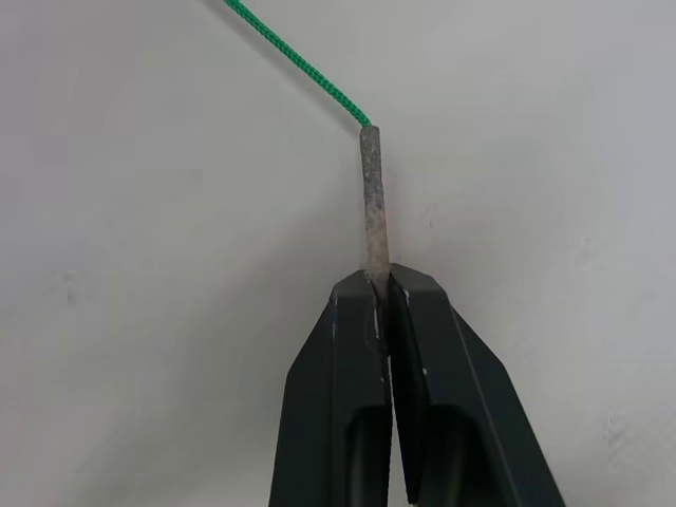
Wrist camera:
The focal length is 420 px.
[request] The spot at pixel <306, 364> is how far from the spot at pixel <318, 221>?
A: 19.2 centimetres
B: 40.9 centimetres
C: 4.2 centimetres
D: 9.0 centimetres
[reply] C: 4.2 centimetres
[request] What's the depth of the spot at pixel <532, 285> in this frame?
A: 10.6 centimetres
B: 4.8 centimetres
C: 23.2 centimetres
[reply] A: 10.6 centimetres
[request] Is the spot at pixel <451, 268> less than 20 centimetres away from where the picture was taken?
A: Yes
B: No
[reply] A: Yes
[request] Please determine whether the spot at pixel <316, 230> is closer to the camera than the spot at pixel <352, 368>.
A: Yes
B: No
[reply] B: No
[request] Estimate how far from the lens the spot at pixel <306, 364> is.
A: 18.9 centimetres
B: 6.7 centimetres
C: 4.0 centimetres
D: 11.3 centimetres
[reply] B: 6.7 centimetres
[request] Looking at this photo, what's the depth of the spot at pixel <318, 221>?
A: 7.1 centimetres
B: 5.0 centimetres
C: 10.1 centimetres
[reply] C: 10.1 centimetres
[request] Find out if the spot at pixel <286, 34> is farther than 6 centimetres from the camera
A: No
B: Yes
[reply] B: Yes
